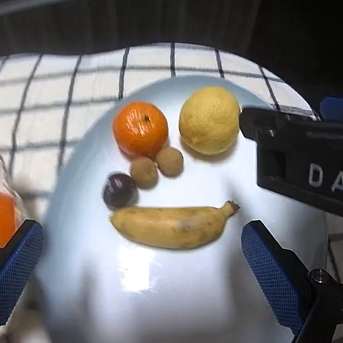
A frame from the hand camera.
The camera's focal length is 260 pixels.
Question: Report the depth value at the checked white cloth seen at (21, 102). [meters]
Answer: about 0.281 m

Question: What's the dark plum seen at (119, 190)'s width, in meters?
Answer: about 0.026 m

Question: What's your best estimate of how long the small banana seen at (174, 227) is, in meters?
Answer: about 0.081 m

Question: please estimate depth for the pale blue plate seen at (166, 327)
[meters]
Answer: about 0.154 m

Question: What's the z-distance of the lemon seen at (209, 119) from the camera, in meters?
Answer: about 0.196 m

Question: Along the viewing direction, how far away is the small banana seen at (174, 227), in meters?
Answer: about 0.172 m

